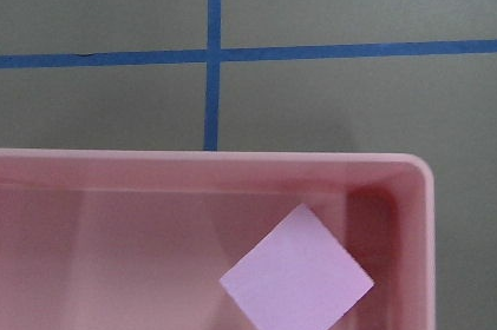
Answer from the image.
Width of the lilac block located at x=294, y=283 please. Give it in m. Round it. 0.06 m
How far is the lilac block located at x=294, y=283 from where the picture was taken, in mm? 303 mm
